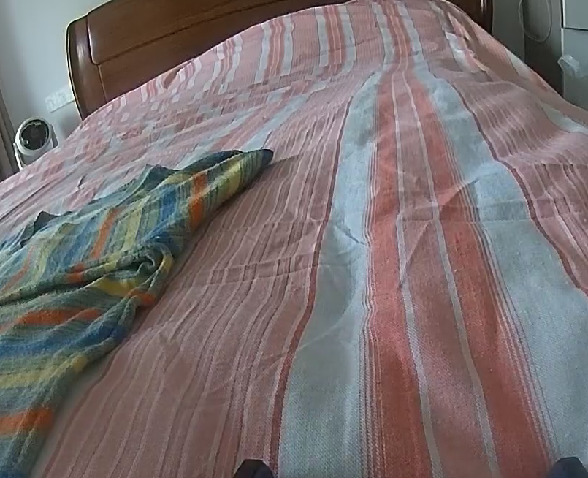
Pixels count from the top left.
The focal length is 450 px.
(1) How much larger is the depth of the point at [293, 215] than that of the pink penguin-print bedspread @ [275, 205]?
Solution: I can't spot any pink penguin-print bedspread.
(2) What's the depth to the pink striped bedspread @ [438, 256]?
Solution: Approximately 170 mm.
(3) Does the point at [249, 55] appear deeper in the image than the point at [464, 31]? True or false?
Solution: true
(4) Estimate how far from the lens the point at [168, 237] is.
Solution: It's 249 mm away.
